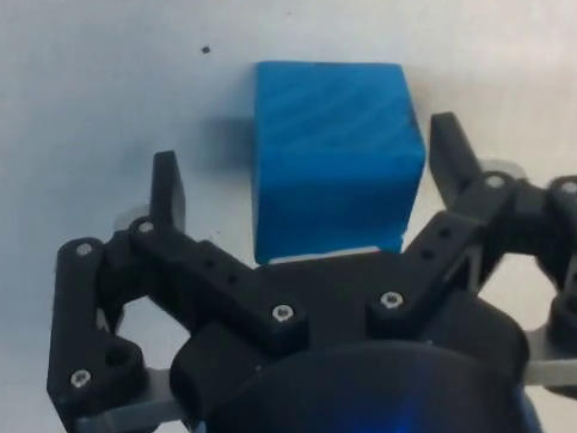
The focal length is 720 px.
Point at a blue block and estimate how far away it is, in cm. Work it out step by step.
Position in the image: (332, 157)
Edges: (253, 163), (423, 163)
Size in the image = 423 - 253 = 170 px
True size ~ 5.1 cm
Distance from the camera = focal length * true size / size in the image = 720 * 5.1 / 170 = 21.6 cm
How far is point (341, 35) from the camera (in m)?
0.24
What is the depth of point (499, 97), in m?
0.25
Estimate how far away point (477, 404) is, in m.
0.11
